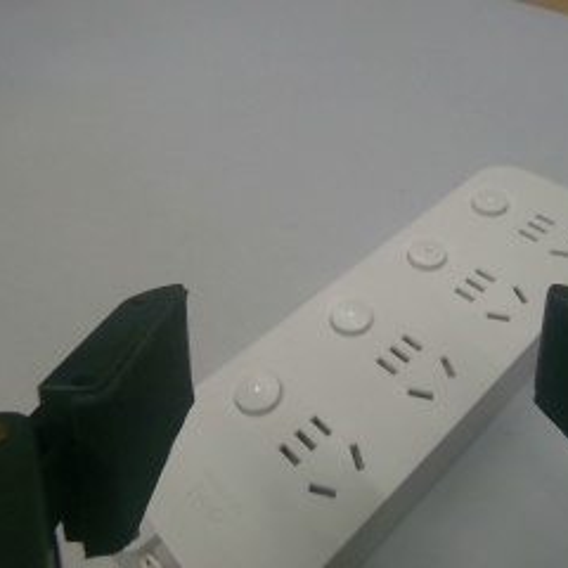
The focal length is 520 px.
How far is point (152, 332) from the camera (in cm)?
8.0
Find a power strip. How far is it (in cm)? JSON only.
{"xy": [339, 412], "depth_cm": 15.7}
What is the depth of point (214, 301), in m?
0.231
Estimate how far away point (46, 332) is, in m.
0.225
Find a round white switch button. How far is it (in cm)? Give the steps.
Position in the image: (261, 389)
Edge pixels: (235, 394), (280, 394)
Size in pixels = 280 - 235 = 45 px
Physical size ~ 1.4 cm
Distance = focal length * physical size / size in pixels = 520 * 1.4 / 45 = 16.2 cm
